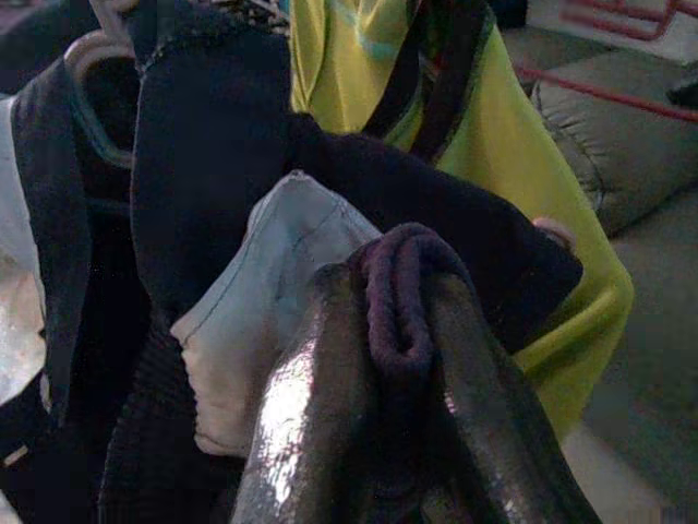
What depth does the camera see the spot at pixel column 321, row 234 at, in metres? 0.109 metres
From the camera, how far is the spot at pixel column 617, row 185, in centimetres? 55.5 centimetres
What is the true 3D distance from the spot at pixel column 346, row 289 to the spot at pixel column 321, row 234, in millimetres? 38 millimetres
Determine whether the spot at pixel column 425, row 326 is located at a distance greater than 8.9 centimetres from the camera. no
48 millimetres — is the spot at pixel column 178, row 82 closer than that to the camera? no
